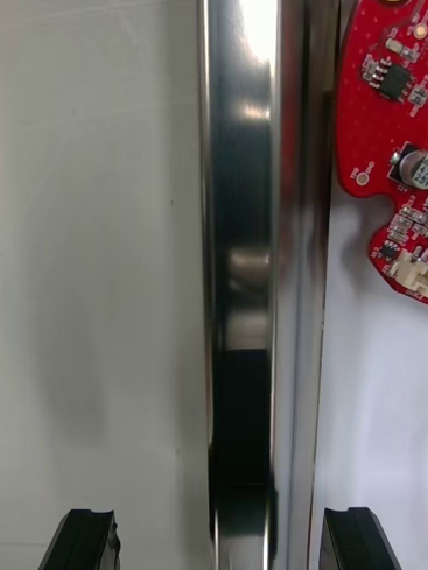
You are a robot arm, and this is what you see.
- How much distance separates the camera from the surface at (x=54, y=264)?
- 10.6 cm
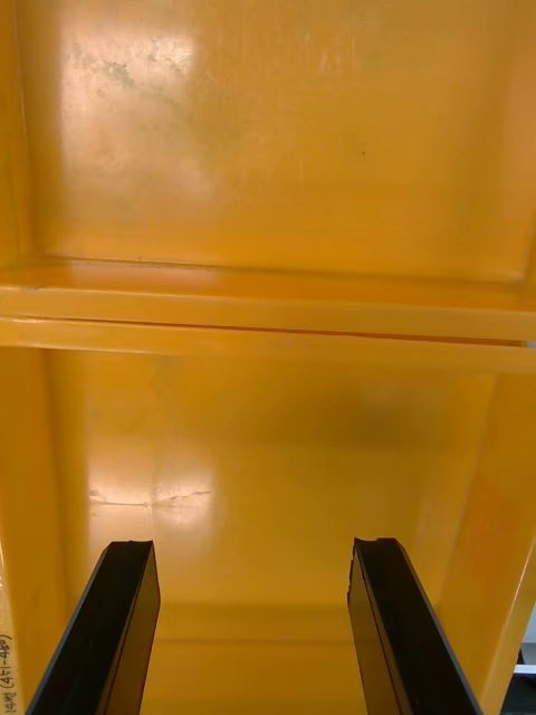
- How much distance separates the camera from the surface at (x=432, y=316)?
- 21.5 cm
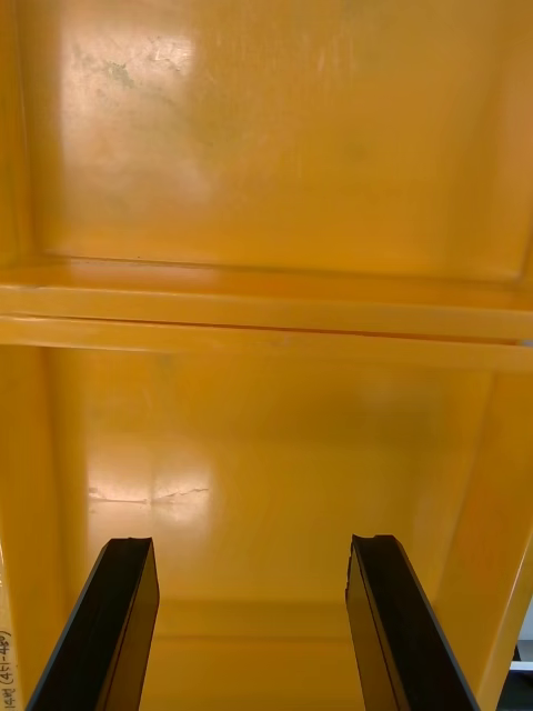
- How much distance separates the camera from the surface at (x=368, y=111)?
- 24.3 cm
